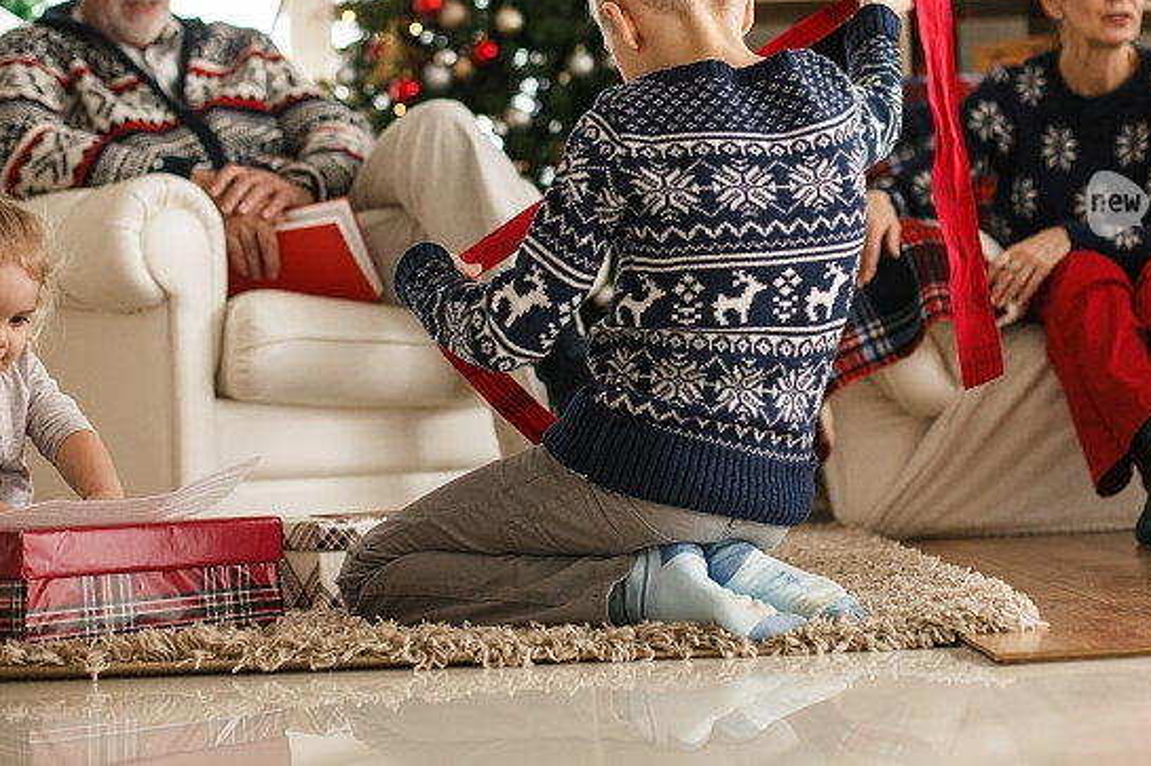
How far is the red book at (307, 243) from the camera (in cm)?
269.3
